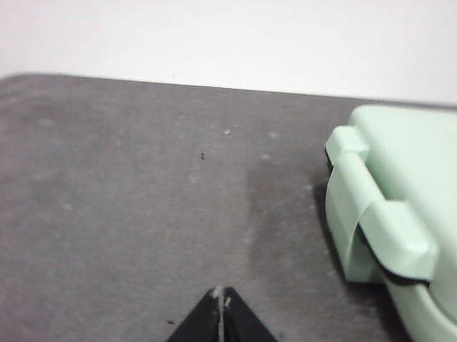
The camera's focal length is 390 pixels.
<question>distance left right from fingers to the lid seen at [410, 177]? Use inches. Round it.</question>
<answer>Right 5 inches</answer>
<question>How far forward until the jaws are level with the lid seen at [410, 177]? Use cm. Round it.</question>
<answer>Around 15 centimeters</answer>
